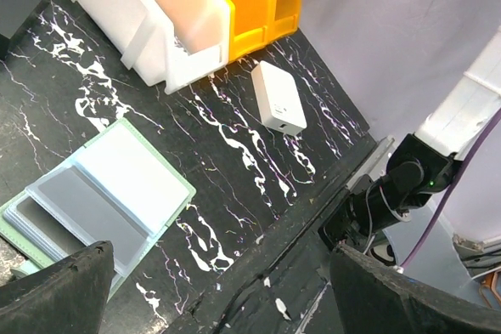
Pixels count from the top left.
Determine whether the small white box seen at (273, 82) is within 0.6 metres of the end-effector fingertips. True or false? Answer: True
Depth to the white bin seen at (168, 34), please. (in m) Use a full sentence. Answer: From the viewpoint of this photo, the white bin seen at (168, 34) is 0.346 metres away.
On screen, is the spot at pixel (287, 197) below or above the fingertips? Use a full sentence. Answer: The spot at pixel (287, 197) appears above the fingertips in the picture.
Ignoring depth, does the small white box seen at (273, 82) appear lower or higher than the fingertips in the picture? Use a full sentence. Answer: The small white box seen at (273, 82) is higher in the picture.
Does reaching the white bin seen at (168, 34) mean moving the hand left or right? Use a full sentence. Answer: To center on the white bin seen at (168, 34), the arm must translate left.
